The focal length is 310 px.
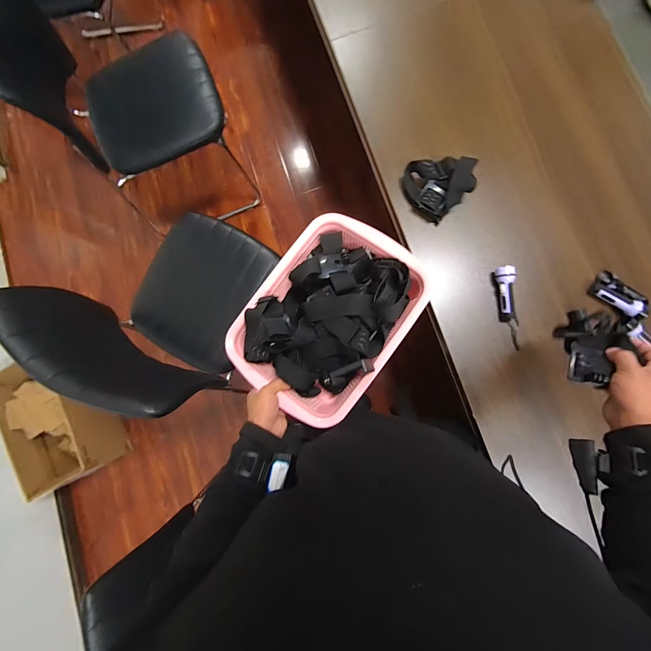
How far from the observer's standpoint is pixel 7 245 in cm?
137.2

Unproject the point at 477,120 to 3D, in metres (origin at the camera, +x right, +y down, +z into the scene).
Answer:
(0.324, -0.437, 0.664)

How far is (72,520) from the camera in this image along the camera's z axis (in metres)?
1.240

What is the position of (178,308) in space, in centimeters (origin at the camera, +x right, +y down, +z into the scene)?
(-45.6, -5.3, 96.7)

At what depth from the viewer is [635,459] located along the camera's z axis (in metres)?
0.379

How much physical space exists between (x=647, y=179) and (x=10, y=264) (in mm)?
2170

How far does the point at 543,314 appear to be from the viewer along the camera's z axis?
62.2 centimetres

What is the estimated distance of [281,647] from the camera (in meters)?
0.595

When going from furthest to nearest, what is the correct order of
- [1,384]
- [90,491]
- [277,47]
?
1. [277,47]
2. [90,491]
3. [1,384]

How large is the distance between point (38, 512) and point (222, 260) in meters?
1.449

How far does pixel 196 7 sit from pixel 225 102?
52.1cm

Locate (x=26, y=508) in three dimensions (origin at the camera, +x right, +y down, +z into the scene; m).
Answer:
(-1.264, 0.774, 1.318)

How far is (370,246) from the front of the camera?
58.2 cm

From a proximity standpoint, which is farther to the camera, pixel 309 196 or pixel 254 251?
pixel 309 196

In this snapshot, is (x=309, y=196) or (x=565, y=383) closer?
(x=565, y=383)

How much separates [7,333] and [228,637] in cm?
72.6

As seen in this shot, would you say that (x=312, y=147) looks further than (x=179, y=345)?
Yes

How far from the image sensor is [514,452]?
0.594 meters

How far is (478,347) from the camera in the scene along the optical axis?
62.6 cm

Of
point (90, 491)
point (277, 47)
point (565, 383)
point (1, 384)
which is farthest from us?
point (277, 47)

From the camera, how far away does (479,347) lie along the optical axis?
0.627m

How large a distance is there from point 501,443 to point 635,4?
0.987 meters

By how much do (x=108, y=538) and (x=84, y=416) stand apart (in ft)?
1.649
